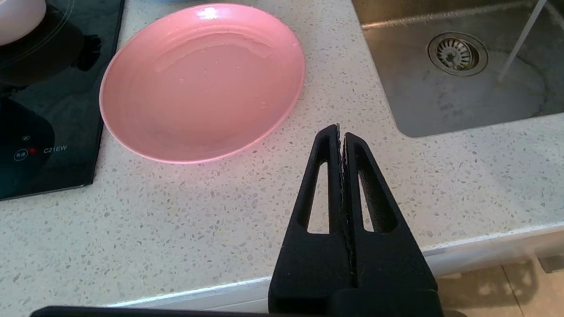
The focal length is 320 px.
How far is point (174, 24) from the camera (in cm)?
36.4
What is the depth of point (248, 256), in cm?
26.1
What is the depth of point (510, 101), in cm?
56.7
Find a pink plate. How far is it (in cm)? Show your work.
Pixel: (202, 81)
Endpoints: (102, 116), (302, 50)
Apparent size = sqrt((302 - 102)**2 + (116 - 50)**2) = 211 px
Real size ~ 20.6 cm
Depth = focal length * real size / apparent size = 320 * 20.6 / 211 = 31.2 cm
